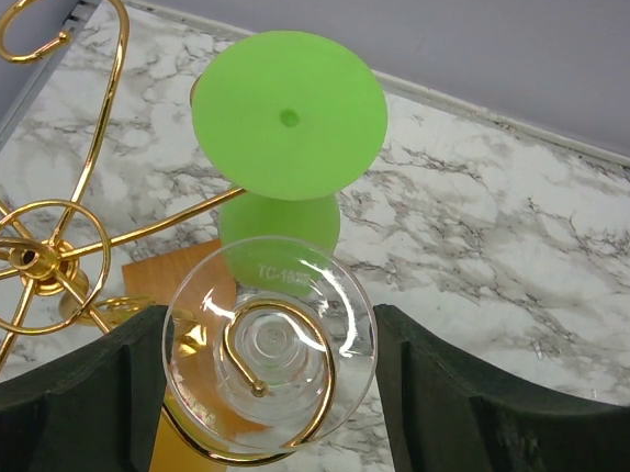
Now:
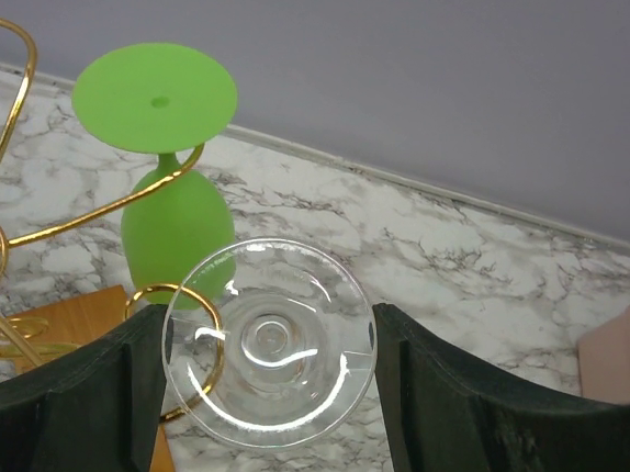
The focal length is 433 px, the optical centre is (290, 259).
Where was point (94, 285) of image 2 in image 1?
[211, 236]
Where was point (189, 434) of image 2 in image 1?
hidden
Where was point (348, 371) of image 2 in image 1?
moved
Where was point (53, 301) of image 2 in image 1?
[173, 249]
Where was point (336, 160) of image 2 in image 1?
[479, 112]
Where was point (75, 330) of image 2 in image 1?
hidden
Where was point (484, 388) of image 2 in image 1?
on the gripper
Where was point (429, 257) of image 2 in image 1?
[581, 238]
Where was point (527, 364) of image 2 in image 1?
out of view
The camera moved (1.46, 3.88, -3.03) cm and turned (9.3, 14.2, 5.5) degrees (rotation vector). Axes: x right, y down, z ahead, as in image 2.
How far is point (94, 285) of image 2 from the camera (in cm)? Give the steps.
Same point in image 1: (211, 236)
Lens distortion: small
Corrected for the turn = (211, 236) rotated by (-9.3, -14.2, -5.5) degrees = (93, 322)
Shift in y = 322 − 285 = 37 px
Pixels from centre = 322 − 259 = 63 px
Depth = (focal length × move down − pixels from centre × move ahead) ÷ shift = (433 × 3.88 − 63 × (-3.03)) ÷ 37 = (1680.04 − (-190.89)) ÷ 37 = 1870.93 ÷ 37 = 50.6 cm
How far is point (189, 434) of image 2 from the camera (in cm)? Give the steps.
Same point in image 1: hidden, so can't triangulate
Depth by eye ≈ 45.2 cm
